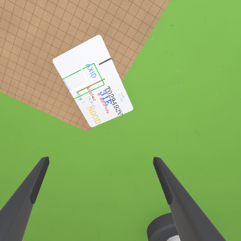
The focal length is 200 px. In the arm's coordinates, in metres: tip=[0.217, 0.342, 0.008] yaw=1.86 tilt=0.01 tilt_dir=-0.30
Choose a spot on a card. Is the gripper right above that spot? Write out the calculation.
Card: at (93, 81)
Going straight down, the gripper lands at: (101, 102)
Gap right in the picture ≈ -0.009 m
Gap up in the picture ≈ 0.023 m
Picture right, in the arm's axes = (cos(yaw), sin(yaw)) = (cos(1.86), sin(1.86)) = (-0.285, 0.958)
Picture up, in the arm's axes = (-sin(yaw), cos(yaw)) = (-0.958, -0.285)
Move = gap right · picture right + gap up · picture up = -0.009 · (-0.285, 0.958) + 0.023 · (-0.958, -0.285) = (-0.019, -0.015) m
Target = tip + move = (0.217, 0.342) + (-0.019, -0.015) = (0.198, 0.327) m
Distance to move = √((-0.019)² + (-0.015)²) = 0.024 m
Lined up (within 0.02 m)? 0.024 ≥ 0.02, so no
